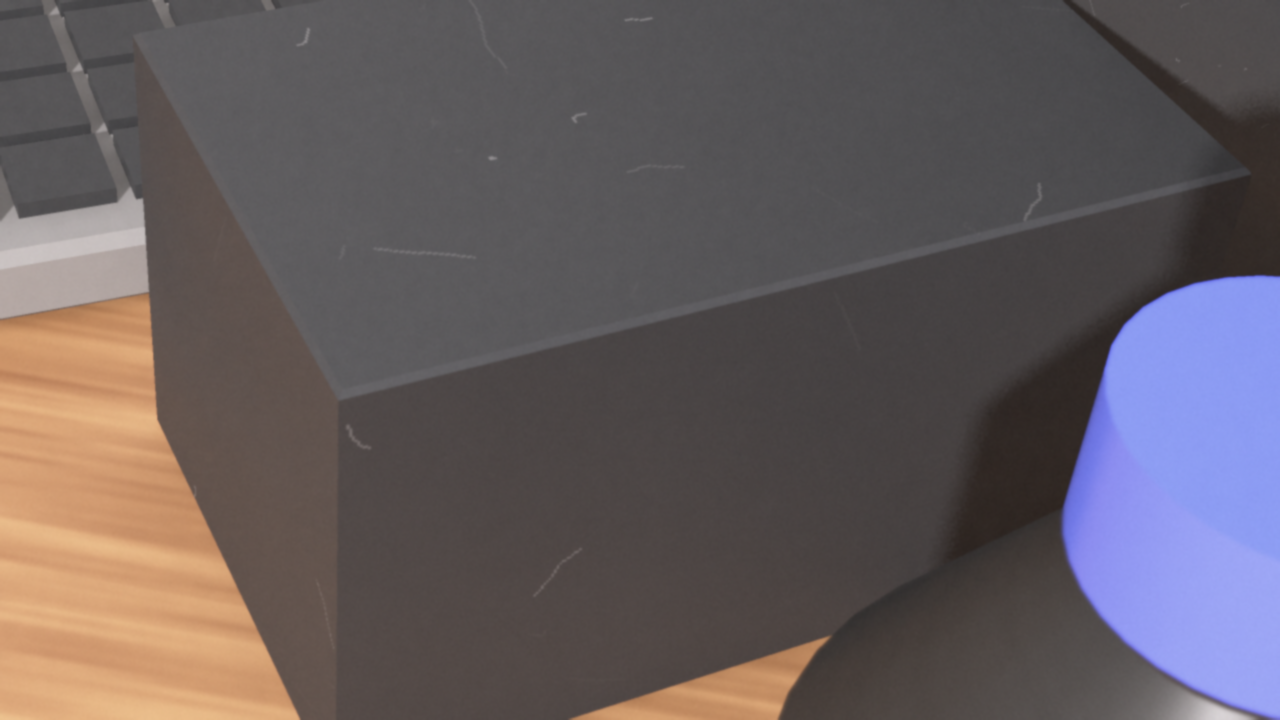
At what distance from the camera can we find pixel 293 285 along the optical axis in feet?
0.877

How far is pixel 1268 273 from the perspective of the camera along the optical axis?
1.267 feet

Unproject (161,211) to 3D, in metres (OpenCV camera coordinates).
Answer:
(-0.067, -0.021, 0.314)

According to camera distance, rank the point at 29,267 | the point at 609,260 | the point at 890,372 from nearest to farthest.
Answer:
1. the point at 609,260
2. the point at 890,372
3. the point at 29,267

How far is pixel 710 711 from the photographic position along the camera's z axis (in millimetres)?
318

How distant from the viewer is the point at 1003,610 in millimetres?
164

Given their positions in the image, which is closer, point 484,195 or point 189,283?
point 484,195

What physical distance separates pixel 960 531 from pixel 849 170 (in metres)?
0.062

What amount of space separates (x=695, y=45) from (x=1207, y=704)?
0.593ft

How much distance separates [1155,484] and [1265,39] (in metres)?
0.229

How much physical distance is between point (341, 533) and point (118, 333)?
11.3 centimetres

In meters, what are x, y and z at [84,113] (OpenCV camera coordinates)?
(-0.094, -0.042, 0.383)

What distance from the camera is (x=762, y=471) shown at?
29.7 cm

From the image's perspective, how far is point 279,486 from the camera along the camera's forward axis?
28.9cm

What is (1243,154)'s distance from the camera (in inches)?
14.50

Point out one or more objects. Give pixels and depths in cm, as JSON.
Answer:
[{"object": "box", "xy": [635, 318], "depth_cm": 26.9}]

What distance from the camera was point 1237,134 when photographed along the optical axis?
36.5cm

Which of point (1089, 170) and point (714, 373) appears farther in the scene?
point (1089, 170)
